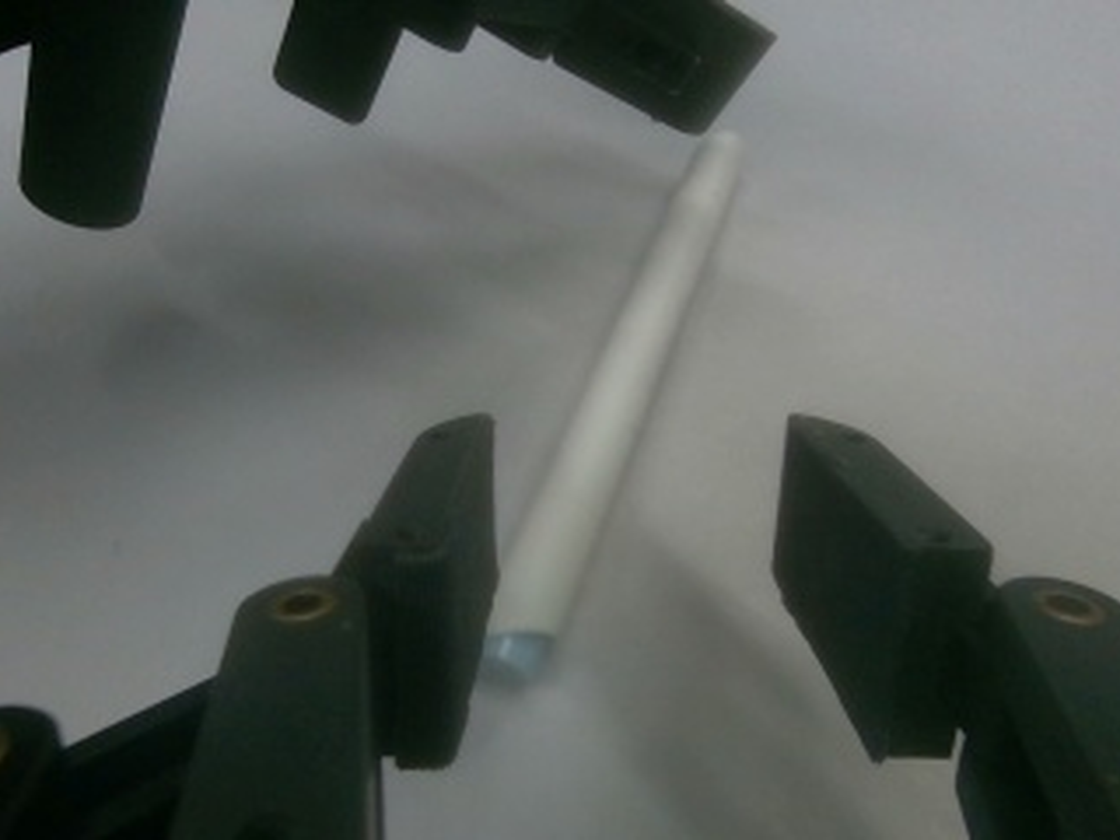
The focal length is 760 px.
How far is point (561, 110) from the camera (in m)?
0.23
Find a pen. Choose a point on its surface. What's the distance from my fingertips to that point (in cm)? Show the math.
Where the fingertips would meet: pixel (630, 465), depth: about 11.2 cm
Pen: pixel (624, 386), depth: about 14.1 cm
Ahead = object depth - fingertip depth = 14.1 - 11.2 = 2.9 cm
Right of the fingertips: about 0.1 cm
Down from the fingertips: about -1.3 cm
Straight-line distance = sqrt(ahead^2 + right^2 + down^2) = sqrt(2.9^2 + 0.1^2 + (-1.3)^2) = 3.2 cm
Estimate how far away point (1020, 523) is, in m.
0.13
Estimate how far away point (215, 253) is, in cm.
20.2
